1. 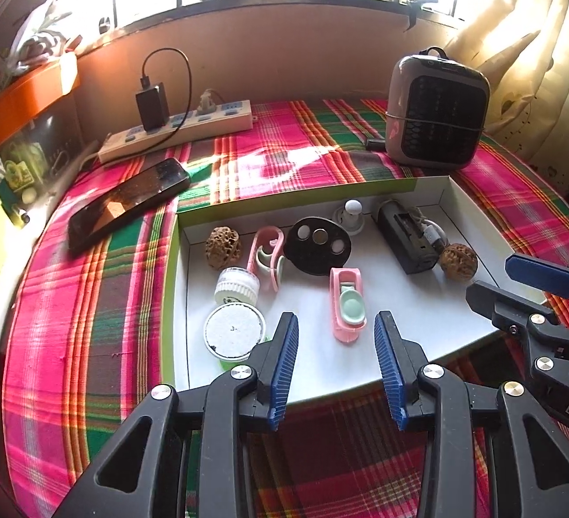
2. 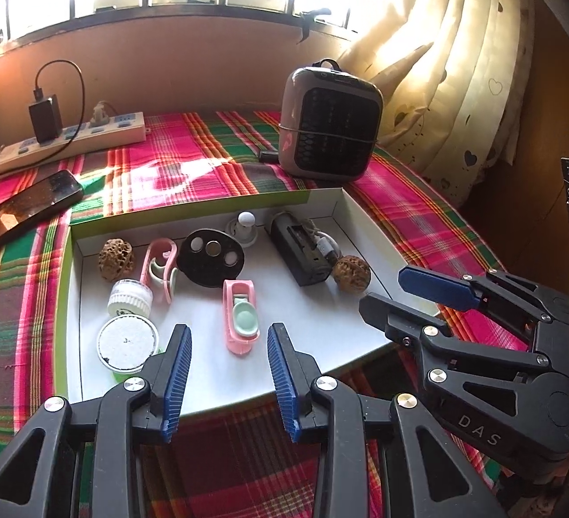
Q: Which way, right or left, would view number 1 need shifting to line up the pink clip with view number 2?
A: left
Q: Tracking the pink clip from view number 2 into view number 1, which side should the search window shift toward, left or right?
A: right
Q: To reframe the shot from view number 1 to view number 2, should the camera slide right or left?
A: right
